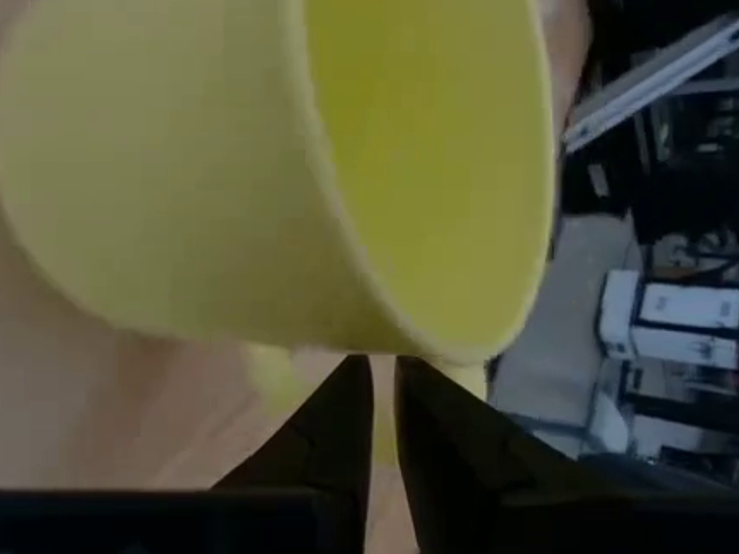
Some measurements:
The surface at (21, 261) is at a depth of 12.2 cm.
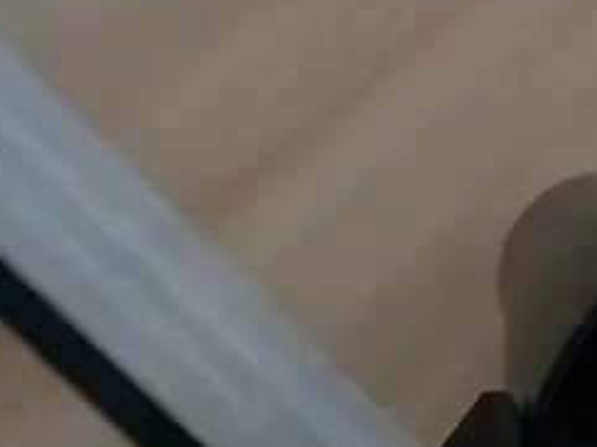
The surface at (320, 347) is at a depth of 23.0 cm.
